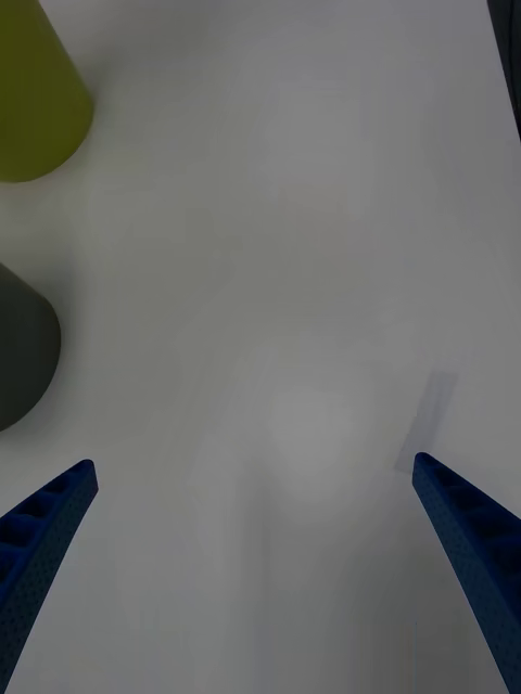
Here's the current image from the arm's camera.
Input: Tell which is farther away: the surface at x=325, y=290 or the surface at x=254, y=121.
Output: surface at x=254, y=121
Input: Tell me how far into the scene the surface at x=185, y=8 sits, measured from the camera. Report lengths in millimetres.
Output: 518
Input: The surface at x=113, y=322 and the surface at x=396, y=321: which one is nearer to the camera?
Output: surface at x=396, y=321
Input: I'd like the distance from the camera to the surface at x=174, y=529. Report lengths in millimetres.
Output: 338
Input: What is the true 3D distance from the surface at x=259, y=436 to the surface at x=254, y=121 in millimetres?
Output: 330
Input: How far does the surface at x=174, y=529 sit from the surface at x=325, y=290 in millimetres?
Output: 236
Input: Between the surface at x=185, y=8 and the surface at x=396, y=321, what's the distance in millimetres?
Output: 474
